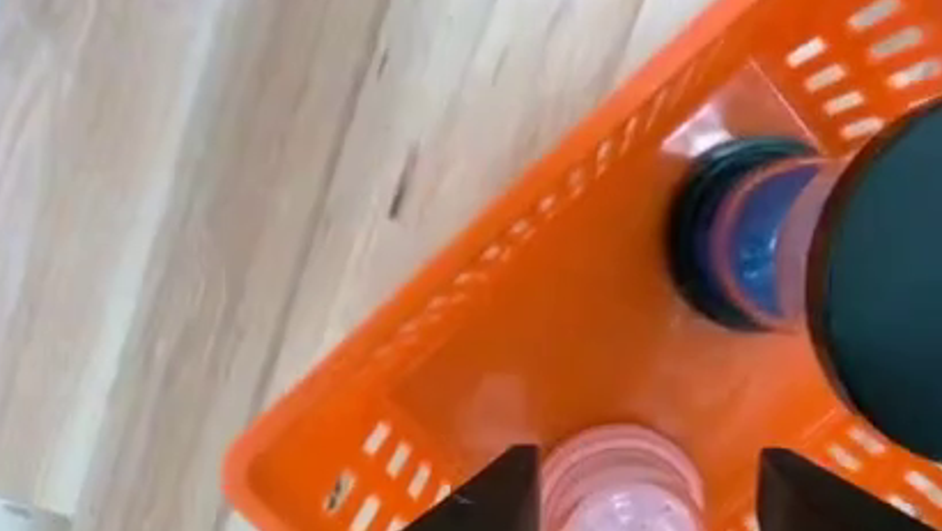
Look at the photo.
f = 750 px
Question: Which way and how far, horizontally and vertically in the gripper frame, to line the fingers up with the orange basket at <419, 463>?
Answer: 50 mm to the left, 34 mm down

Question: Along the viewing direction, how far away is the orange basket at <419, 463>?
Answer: 183 mm

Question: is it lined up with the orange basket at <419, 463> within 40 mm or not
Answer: no

